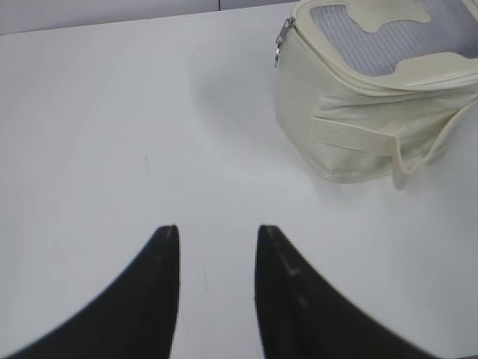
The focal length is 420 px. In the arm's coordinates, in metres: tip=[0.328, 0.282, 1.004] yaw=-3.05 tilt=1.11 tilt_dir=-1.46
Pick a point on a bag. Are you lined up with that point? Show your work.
Bag: at (376, 88)
Going straight down, the gripper lands: below the picture
Offset right in the picture ≈ 0.133 m
Offset up in the picture ≈ 0.215 m
Picture right, in the arm's axes = (cos(yaw), sin(yaw)) = (cos(-3.05), sin(-3.05)) = (-0.996, -0.091)
Picture up, in the arm's axes = (-sin(yaw), cos(yaw)) = (0.091, -0.996)
Move = offset right × picture right + offset up × picture up = 0.133 × (-0.996, -0.091) + 0.215 × (0.091, -0.996) = (-0.113, -0.226) m
Target = tip + move = (0.328, 0.282) + (-0.113, -0.226) = (0.215, 0.056) m
Distance to move = √((-0.113)² + (-0.226)²) = 0.253 m
Lined up (within 0.02 m)? 0.253 ≥ 0.02, so no
